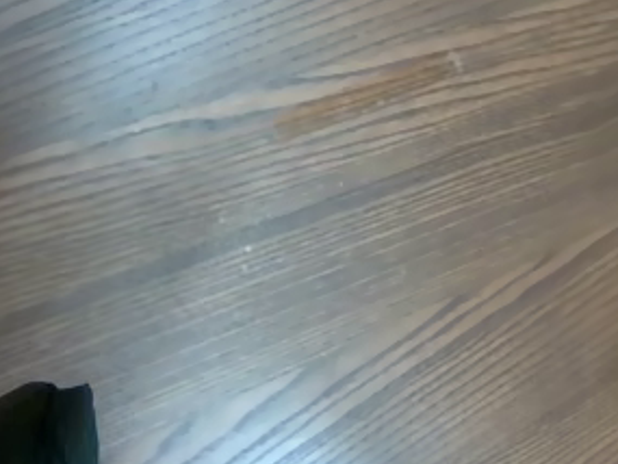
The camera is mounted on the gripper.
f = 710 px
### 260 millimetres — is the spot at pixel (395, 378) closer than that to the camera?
Nope

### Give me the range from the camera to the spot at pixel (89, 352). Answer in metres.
~0.391 metres

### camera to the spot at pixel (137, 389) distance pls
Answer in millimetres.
~402 millimetres

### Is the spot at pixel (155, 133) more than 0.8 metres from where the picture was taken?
Nope

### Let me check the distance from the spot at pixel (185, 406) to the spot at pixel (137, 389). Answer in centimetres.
~2.8 centimetres

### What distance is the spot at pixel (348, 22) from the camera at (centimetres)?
~40.3 centimetres

